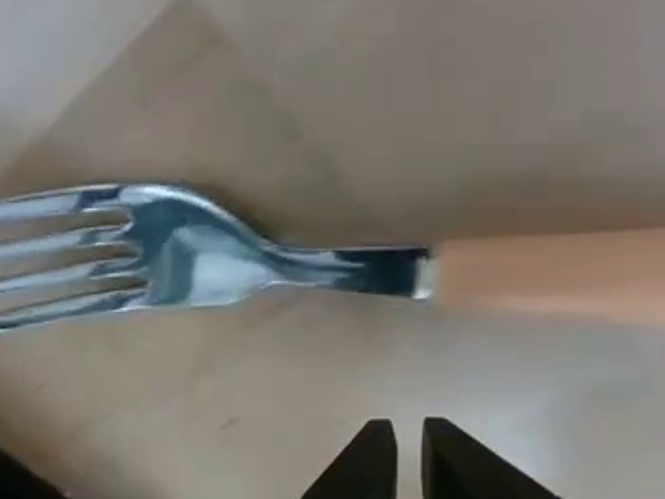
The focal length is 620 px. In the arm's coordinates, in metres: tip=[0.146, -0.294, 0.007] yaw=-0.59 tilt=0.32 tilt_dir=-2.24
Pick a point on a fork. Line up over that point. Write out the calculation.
Fork: at (354, 270)
Where the gripper would land: (392, 362)
Gap right in the picture ~ -0.008 m
Gap up in the picture ~ 0.024 m
Picture right, in the arm's axes = (cos(yaw), sin(yaw)) = (cos(-0.59), sin(-0.59)) = (0.831, -0.556)
Picture up, in the arm's axes = (-sin(yaw), cos(yaw)) = (0.556, 0.831)
Move = gap right * picture right + gap up * picture up = -0.008 * (0.831, -0.556) + 0.024 * (0.556, 0.831) = (0.007, 0.024) m
Target = tip + move = (0.146, -0.294) + (0.007, 0.024) = (0.153, -0.270) m
Length of the move = sqrt(0.007**2 + 0.024**2) = 0.025 m
Lined up already (within 0.02 m)? 0.025 >= 0.02, so no
